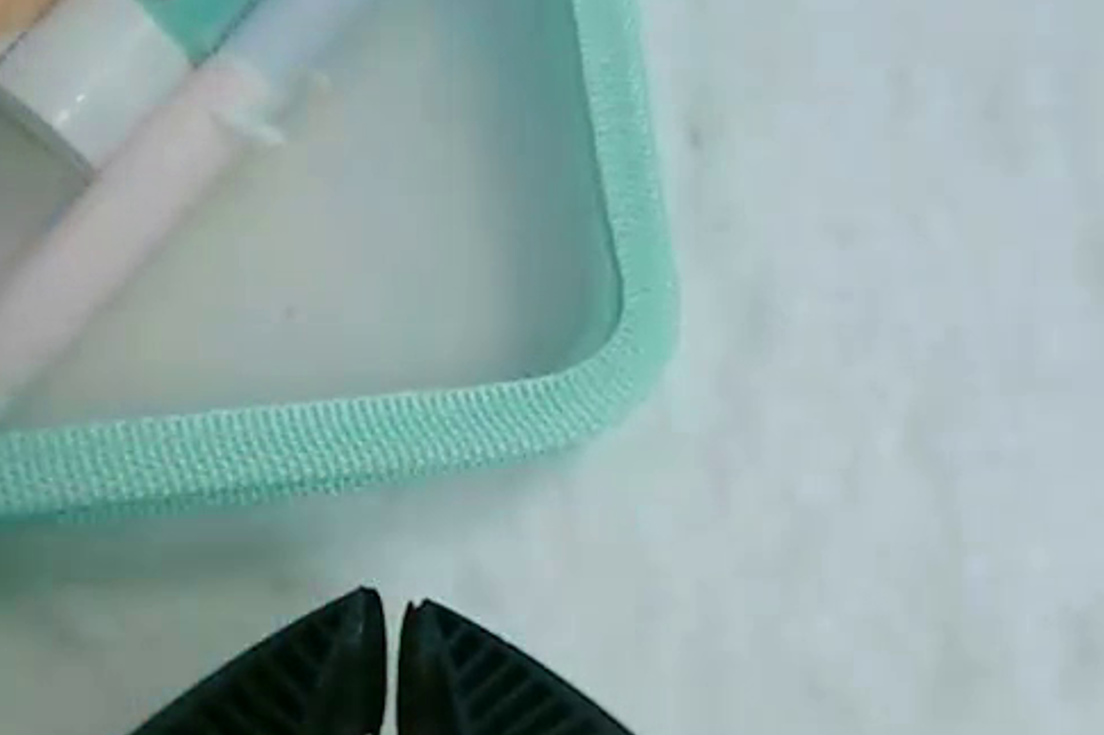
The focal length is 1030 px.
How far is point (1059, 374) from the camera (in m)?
0.161
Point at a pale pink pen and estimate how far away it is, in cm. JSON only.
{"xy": [89, 240], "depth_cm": 15.0}
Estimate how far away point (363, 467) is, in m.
0.140
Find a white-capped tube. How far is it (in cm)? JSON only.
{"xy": [89, 85], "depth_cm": 14.8}
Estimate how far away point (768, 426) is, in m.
0.157
